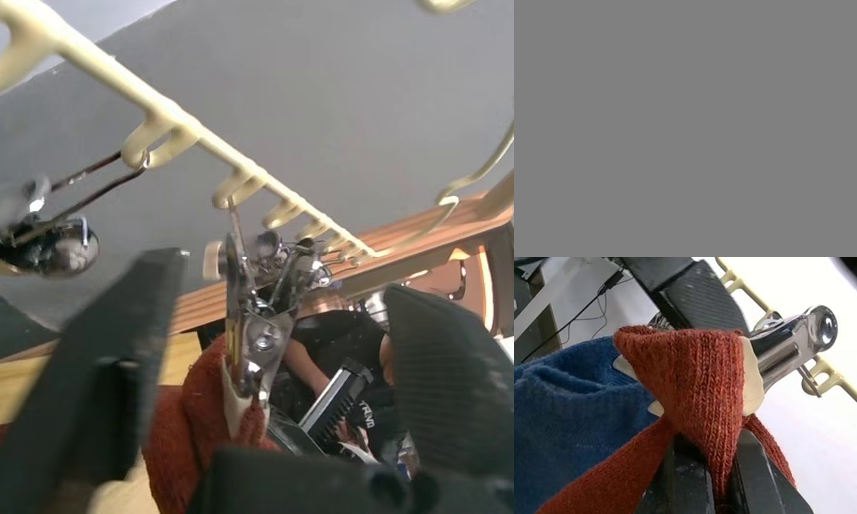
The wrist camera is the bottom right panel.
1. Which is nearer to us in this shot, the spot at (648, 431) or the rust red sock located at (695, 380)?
the rust red sock located at (695, 380)
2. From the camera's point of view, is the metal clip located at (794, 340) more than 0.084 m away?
yes
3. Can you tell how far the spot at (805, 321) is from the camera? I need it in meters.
roughly 0.112 m
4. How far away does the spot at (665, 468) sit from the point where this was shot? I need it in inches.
roughly 2.9 in
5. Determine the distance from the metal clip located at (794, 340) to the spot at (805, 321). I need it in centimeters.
roughly 0.7 cm
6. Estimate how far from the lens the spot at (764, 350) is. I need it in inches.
roughly 4.3 in
